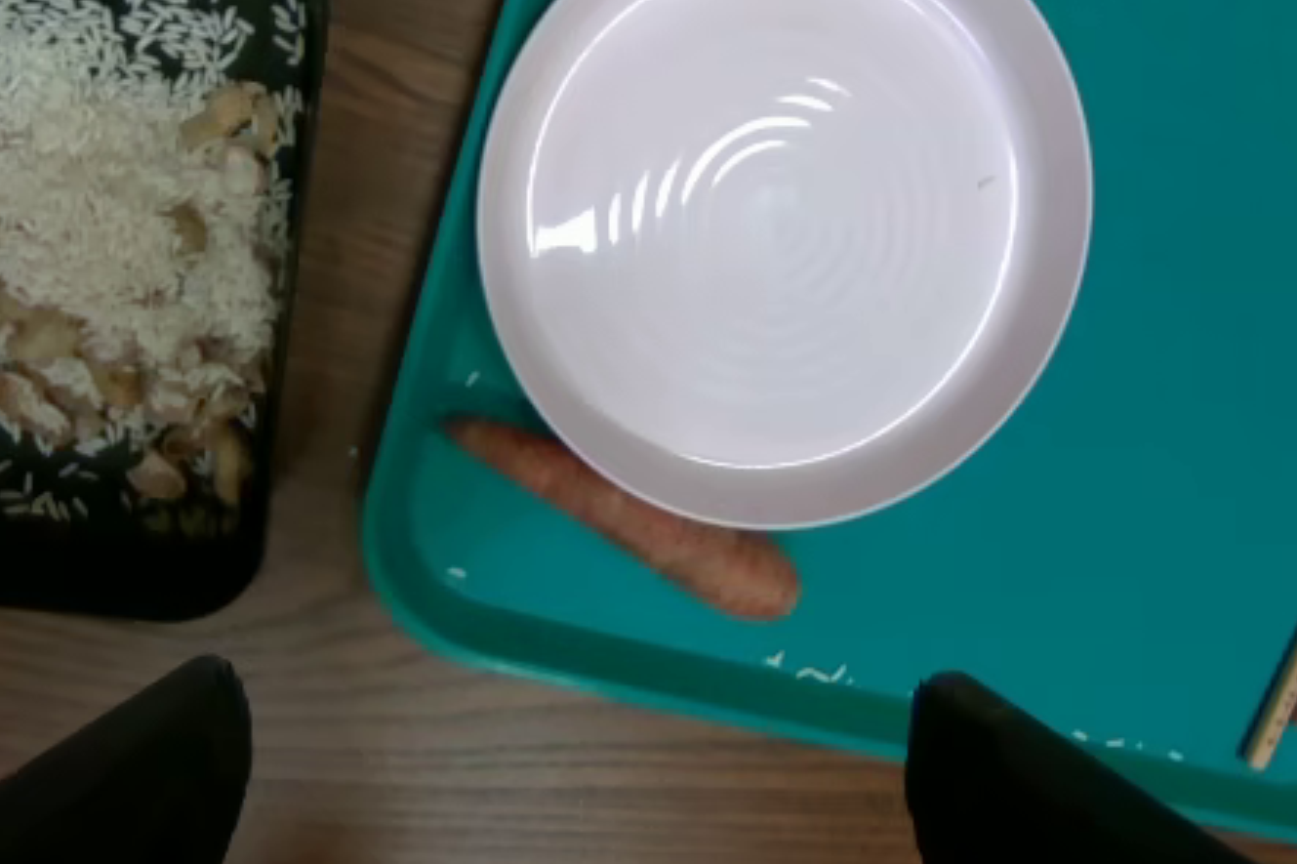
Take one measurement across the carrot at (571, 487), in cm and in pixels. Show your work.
Real size ≈ 12.1 cm
Edges: (445, 424), (793, 599)
Size in the image = √((793 − 445)² + (599 − 424)²) = 390 px
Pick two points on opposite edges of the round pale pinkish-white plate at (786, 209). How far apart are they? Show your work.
Real size ≈ 18.6 cm
Edges: (478, 205), (1090, 205)
Size in the image = 1090 − 478 = 612 px
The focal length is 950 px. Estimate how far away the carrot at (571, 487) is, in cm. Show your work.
Depth = focal length × real size ÷ size in the image = 950 × 12.1 ÷ 390 = 29.5 cm
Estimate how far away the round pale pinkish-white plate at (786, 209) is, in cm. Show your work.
Depth = focal length × real size ÷ size in the image = 950 × 18.6 ÷ 612 = 28.9 cm
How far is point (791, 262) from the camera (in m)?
0.296
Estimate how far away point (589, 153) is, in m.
0.280
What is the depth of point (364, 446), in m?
0.295
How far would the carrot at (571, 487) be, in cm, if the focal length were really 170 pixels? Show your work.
Depth = focal length × real size ÷ size in the image = 170 × 12.1 ÷ 390 = 5.3 cm
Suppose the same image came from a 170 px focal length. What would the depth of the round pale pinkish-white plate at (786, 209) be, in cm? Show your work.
Depth = focal length × real size ÷ size in the image = 170 × 18.6 ÷ 612 = 5.2 cm
